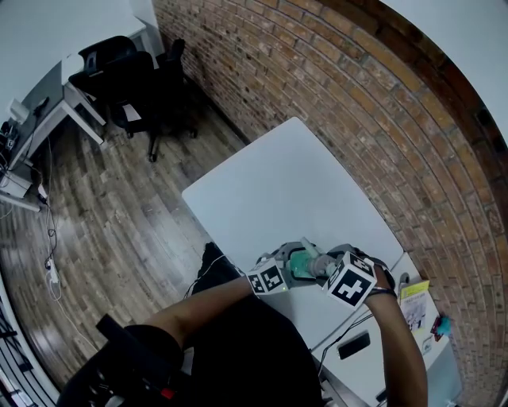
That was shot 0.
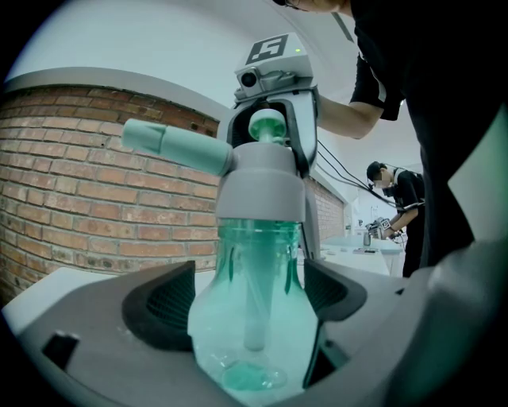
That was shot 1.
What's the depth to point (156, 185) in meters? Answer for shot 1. 0.361 metres
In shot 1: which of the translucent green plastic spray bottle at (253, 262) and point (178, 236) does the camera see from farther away point (178, 236)
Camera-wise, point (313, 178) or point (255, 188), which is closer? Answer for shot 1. point (255, 188)
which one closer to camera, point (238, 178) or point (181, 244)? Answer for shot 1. point (238, 178)
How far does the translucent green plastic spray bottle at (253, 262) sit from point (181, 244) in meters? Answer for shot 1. 0.457 metres
